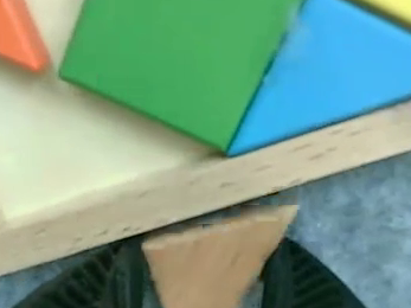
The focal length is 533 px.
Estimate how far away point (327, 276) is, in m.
0.104
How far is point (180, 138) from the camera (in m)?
0.112
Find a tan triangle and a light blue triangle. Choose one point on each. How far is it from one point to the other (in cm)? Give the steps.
Tan triangle: at (213, 247), depth ≈ 11.2 cm
Light blue triangle: at (342, 72), depth ≈ 9.9 cm
Offset in the image plane ≈ 4.2 cm
Depth offset = 11.2 - 9.9 = 1.3 cm
Straight-line distance = √(offset in the image plane² + depth offset²) = √(4.2² + 1.3²) = 4.4 cm
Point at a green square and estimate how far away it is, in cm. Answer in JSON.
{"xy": [183, 23], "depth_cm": 9.8}
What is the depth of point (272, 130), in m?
0.103
